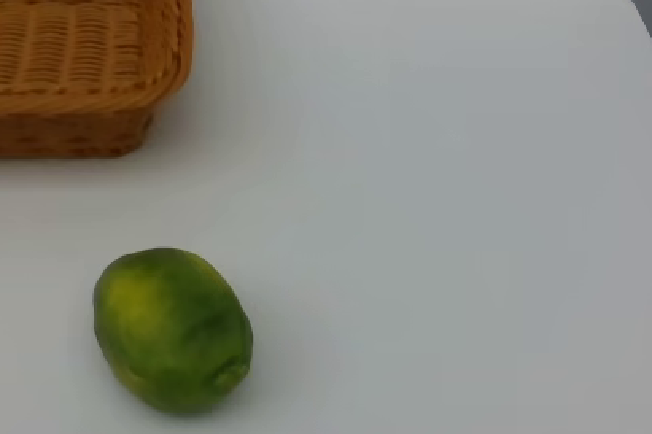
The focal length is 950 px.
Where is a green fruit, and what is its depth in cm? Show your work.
Pixel: (172, 328)
Opposite edges: (130, 254), (213, 404)
Apparent size = √((213 - 130)² + (404 - 254)²) = 171 px
True size ≈ 7.7 cm
Distance from the camera = focal length × true size / apparent size = 950 × 7.7 / 171 = 42.8 cm
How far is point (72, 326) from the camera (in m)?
0.460
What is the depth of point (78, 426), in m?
0.421
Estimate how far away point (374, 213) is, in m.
0.522
